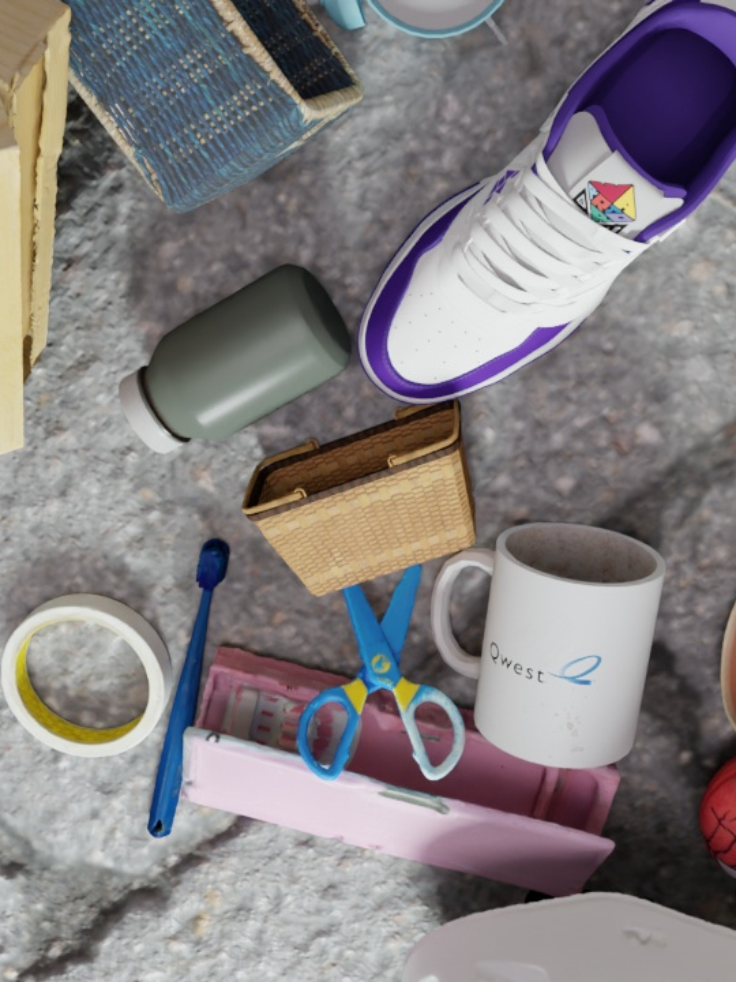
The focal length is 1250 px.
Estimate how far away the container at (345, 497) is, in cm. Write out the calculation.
Edges: (242, 512), (463, 442)
Actual size across the line of sight ≈ 11.7 cm
Apparent size = √((463 - 242)² + (512 - 442)²) = 232 px
Depth = focal length × actual size / apparent size = 1250 × 11.7 / 232 = 63.0 cm
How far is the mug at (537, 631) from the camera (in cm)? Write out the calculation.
Edges: (550, 522), (551, 767)
Actual size across the line of sight ≈ 12.5 cm
Apparent size = √((551 - 550)² + (767 - 522)²) = 245 px
Depth = focal length × actual size / apparent size = 1250 × 12.5 / 245 = 63.8 cm
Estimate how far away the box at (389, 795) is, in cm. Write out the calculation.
Edges: (187, 732), (614, 845)
Actual size across the line of sight ≈ 23.7 cm
Apparent size = √((614 - 187)² + (845 - 732)²) = 442 px
Depth = focal length × actual size / apparent size = 1250 × 23.7 / 442 = 67.0 cm
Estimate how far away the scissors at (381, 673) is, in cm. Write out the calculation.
Edges: (420, 567), (422, 773)
Actual size across the line of sight ≈ 10.6 cm
Apparent size = √((422 - 420)² + (773 - 567)²) = 206 px
Depth = focal length × actual size / apparent size = 1250 × 10.6 / 206 = 64.3 cm
